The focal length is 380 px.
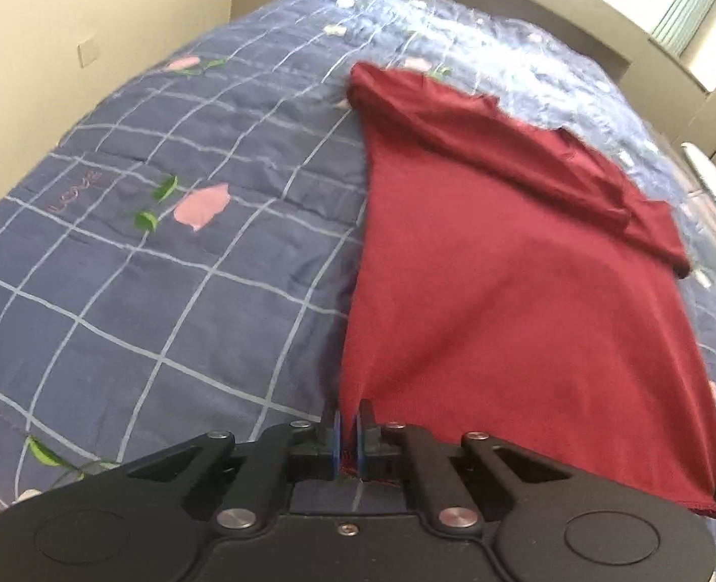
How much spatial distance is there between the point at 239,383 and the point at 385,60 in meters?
0.502

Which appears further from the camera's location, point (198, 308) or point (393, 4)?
point (393, 4)

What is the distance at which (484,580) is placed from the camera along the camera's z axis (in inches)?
1.66

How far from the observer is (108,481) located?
0.194 ft

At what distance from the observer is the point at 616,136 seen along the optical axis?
60.0cm

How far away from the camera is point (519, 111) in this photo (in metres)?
0.519

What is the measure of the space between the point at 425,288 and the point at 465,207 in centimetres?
10.4

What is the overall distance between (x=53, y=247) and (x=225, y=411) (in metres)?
0.186

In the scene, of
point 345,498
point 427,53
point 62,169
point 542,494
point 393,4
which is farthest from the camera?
point 393,4

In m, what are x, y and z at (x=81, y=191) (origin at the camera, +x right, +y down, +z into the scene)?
(-0.229, -0.088, 0.247)

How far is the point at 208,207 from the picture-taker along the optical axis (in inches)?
10.39

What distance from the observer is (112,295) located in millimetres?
208

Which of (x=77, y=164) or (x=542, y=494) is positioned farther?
(x=77, y=164)

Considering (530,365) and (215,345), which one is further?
(530,365)

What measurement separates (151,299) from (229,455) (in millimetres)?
164

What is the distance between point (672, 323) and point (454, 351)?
287 millimetres

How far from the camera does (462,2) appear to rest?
1492 millimetres

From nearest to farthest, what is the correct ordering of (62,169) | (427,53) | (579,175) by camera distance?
(62,169) → (579,175) → (427,53)

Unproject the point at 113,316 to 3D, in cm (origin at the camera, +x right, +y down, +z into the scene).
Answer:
(-15.2, 1.3, 20.0)

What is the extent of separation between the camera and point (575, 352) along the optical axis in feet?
0.817

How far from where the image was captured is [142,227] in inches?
9.55

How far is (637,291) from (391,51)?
491 millimetres

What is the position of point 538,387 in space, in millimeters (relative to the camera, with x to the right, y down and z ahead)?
(121, 62, 226)
